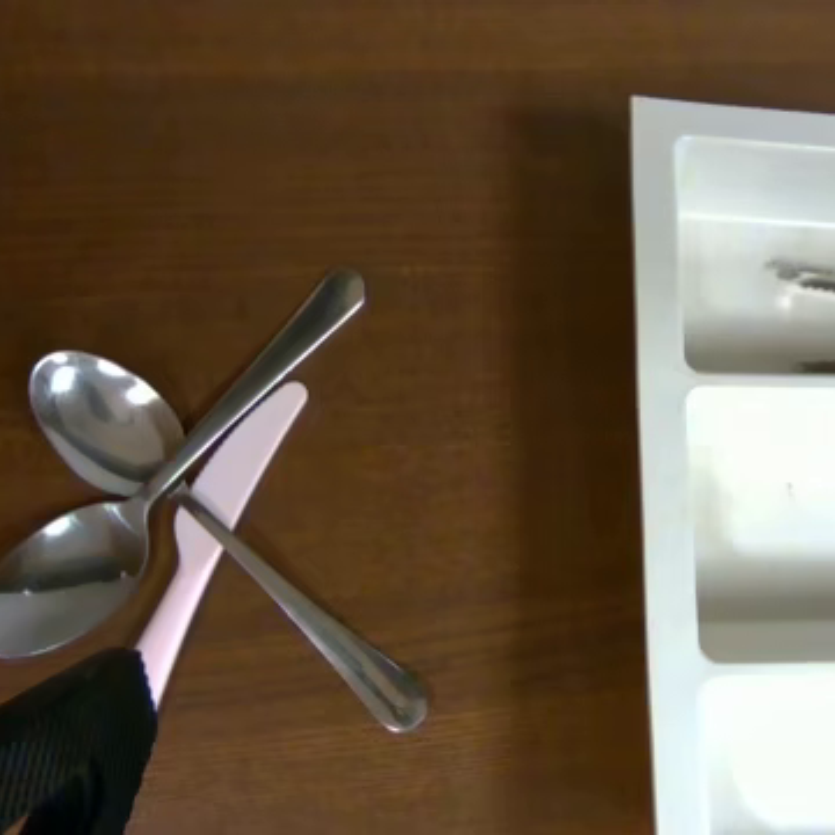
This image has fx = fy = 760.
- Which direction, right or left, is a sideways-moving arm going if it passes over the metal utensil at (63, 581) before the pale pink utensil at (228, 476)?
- right
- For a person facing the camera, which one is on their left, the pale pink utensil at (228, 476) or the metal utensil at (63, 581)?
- the pale pink utensil
